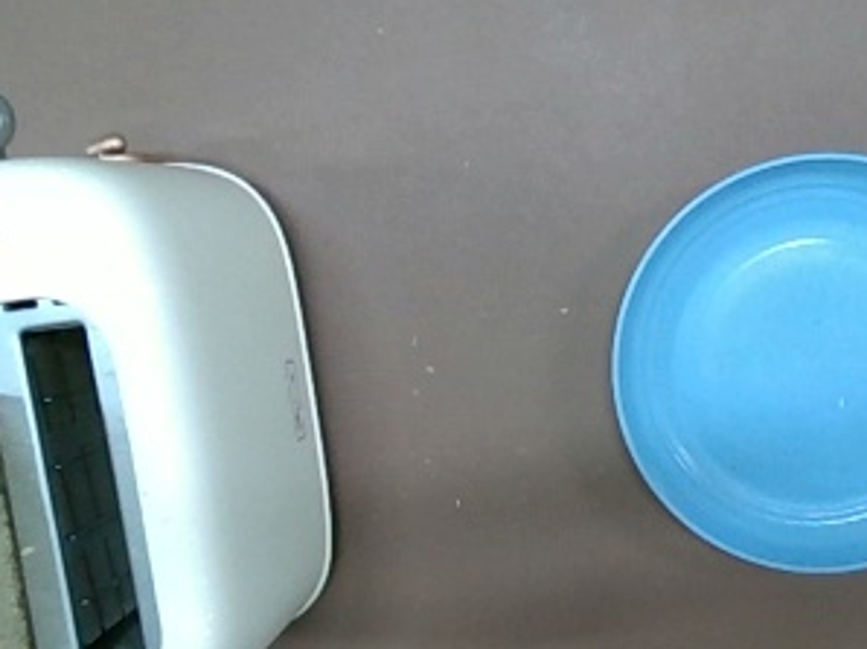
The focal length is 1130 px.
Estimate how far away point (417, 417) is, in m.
0.562
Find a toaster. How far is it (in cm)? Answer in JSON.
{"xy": [112, 283], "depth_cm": 39.9}
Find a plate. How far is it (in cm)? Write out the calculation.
Pixel: (827, 341)
Opposite edges: (823, 155), (823, 571)
Size in the image = 571 - 155 = 416 px
Actual size ≈ 19.9 cm
Depth = focal length × actual size / size in the image = 1130 × 19.9 / 416 = 54.1 cm
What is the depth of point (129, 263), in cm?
40.0
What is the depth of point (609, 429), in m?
0.560
